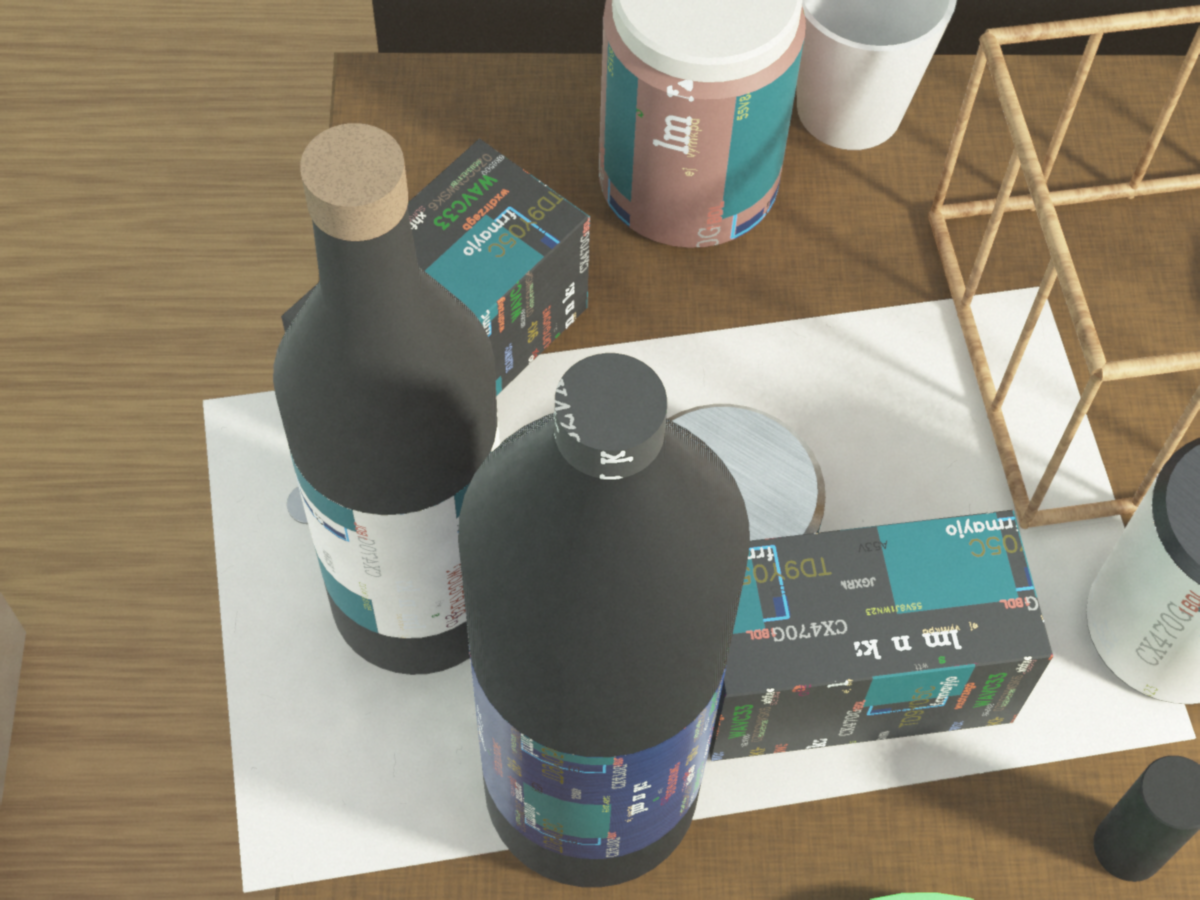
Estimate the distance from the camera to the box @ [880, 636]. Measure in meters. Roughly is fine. It's 0.72 meters away.
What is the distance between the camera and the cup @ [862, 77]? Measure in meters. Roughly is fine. The cup @ [862, 77] sits about 0.87 meters away.
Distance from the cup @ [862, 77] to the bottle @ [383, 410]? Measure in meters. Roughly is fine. I get 0.36 meters.
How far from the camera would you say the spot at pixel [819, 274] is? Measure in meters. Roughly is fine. I'd say 0.89 meters.
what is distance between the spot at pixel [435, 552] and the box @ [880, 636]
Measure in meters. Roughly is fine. It comes to 0.17 meters.
